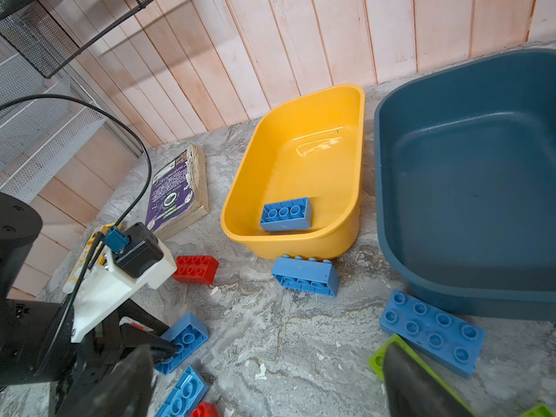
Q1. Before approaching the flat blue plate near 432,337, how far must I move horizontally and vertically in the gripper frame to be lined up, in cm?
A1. right: 13 centimetres / down: 8 centimetres

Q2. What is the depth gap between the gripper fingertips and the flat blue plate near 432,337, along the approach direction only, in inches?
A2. 3 inches

